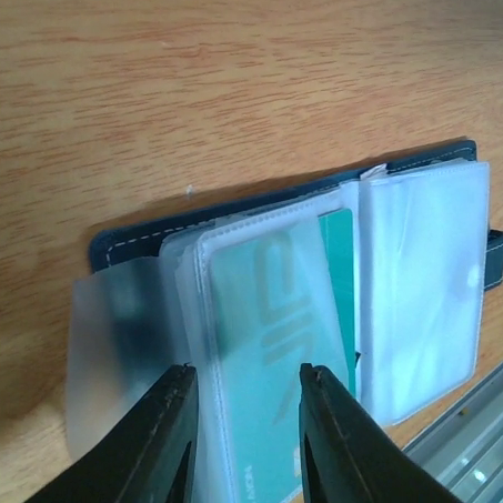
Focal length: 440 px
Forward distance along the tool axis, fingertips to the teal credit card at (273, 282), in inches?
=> 1.0
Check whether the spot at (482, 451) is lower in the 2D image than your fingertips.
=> yes
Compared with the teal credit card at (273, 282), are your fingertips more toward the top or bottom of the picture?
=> bottom
